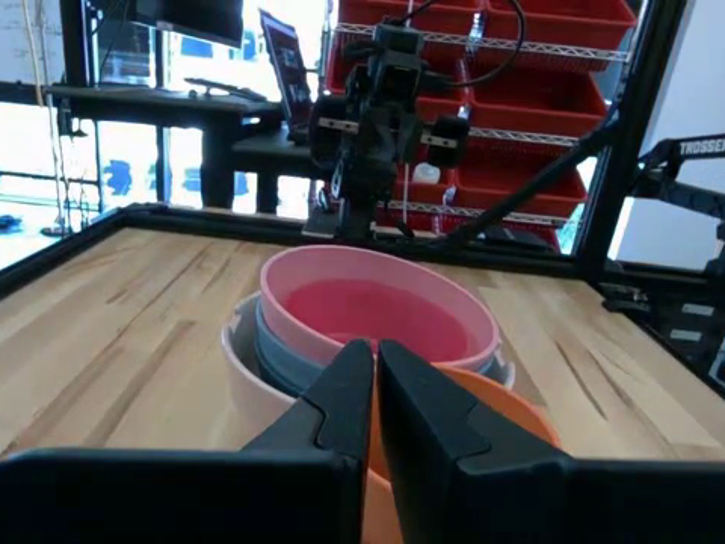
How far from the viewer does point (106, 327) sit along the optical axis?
45.4cm

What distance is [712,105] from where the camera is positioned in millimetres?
2596

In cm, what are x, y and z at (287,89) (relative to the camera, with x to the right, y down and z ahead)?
(-18.0, -43.3, 115.6)

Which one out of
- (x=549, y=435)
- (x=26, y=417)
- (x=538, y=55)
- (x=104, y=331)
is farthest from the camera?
(x=538, y=55)

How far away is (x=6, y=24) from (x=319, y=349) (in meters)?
3.72

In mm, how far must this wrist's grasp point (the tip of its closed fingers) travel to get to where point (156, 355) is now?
367

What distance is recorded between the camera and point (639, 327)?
0.64 metres

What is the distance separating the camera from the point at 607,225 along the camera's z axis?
771 millimetres

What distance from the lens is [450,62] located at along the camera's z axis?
2.13 metres

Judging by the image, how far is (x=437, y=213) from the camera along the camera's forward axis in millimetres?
2238

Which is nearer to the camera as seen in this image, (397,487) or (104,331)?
(397,487)

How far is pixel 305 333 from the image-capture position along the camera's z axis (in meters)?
0.25

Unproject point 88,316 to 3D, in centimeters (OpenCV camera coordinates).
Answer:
(-27.4, 4.5, 46.8)

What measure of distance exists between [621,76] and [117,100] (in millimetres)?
954

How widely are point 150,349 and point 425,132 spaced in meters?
0.41

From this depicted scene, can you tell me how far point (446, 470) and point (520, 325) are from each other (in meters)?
0.56

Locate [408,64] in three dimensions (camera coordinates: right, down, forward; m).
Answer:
(0.053, -0.245, 0.583)

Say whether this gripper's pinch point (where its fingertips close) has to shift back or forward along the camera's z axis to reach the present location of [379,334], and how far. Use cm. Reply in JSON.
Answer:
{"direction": "forward", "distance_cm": 26.2}

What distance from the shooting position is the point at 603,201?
758 millimetres

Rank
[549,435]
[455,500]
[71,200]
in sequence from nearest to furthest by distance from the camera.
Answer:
[455,500], [549,435], [71,200]

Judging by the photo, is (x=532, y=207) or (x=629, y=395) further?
(x=532, y=207)

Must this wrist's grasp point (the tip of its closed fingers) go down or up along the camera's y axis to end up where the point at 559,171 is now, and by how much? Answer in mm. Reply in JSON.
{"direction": "up", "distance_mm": 169}

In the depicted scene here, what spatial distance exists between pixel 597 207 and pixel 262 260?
508 millimetres

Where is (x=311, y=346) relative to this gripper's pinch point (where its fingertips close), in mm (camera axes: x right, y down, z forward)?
(-28, 18, 138)

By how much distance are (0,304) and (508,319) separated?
0.56 metres

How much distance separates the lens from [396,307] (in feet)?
1.21

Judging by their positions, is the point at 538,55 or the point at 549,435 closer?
the point at 549,435
